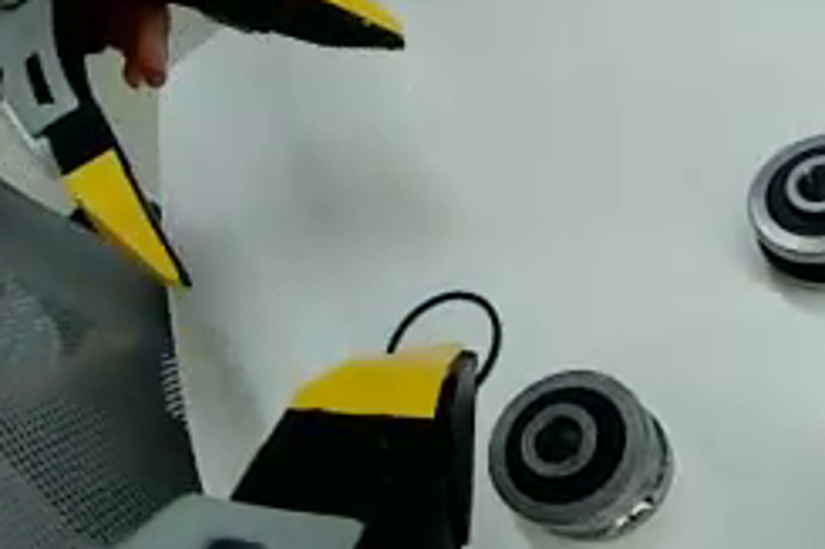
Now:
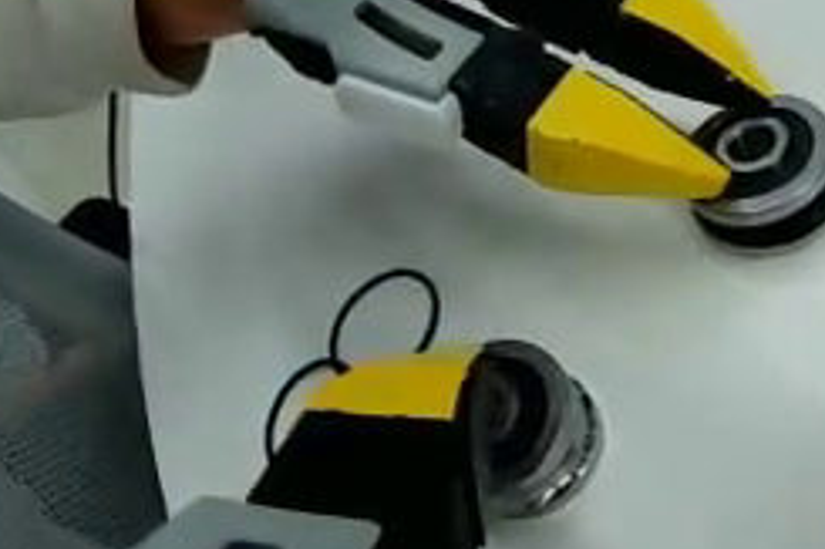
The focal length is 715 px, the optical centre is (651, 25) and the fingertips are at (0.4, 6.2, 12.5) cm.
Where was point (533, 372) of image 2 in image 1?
[610, 404]
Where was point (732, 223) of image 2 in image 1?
[799, 260]
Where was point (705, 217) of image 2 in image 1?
[773, 252]
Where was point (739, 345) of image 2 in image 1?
[801, 377]
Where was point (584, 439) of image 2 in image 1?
[658, 469]
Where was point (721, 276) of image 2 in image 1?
[785, 310]
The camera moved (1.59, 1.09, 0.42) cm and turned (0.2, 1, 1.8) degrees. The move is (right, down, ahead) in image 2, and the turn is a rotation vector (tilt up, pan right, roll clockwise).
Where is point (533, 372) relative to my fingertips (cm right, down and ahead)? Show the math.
Match in image 1: (610, 404)
Lens distortion: too large to triangulate
Estimated depth: about 14.4 cm
Right of the camera: about -2.6 cm
Down from the camera: about 7.7 cm
From the fingertips = (right, down, depth) - fingertips = (-2.6, 7.7, 14.4) - (0.4, 6.2, 12.5) = (-3.0, 1.5, 1.9) cm
Between the fingers? no
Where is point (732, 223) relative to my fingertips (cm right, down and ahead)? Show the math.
Match in image 1: (799, 260)
Lens distortion: too large to triangulate
Estimated depth: about 16.8 cm
Right of the camera: about 2.0 cm
Down from the camera: about 4.8 cm
From the fingertips = (right, down, depth) - fingertips = (2.0, 4.8, 16.8) - (0.4, 6.2, 12.5) = (1.6, -1.4, 4.3) cm
Between the fingers? no
